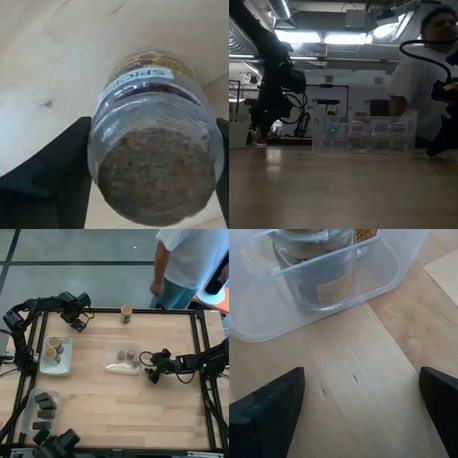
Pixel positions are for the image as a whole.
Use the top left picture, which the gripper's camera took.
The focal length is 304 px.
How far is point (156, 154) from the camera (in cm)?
7.7
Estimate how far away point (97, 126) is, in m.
0.09
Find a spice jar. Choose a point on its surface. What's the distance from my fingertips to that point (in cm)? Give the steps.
Where the fingertips would meet: at (142, 133), depth ~ 11.0 cm
Spice jar: at (155, 146), depth ~ 7.6 cm
Forward = object depth - fingertip depth = 7.6 - 11.0 = -3.4 cm
Right of the fingertips ~ 0.0 cm
Down from the fingertips ~ -0.3 cm
Total distance = sqrt(forward**2 + right**2 + down**2) = sqrt((-3.4)**2 + 0.0**2 + (-0.3)**2) = 3.4 cm
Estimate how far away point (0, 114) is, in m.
0.17
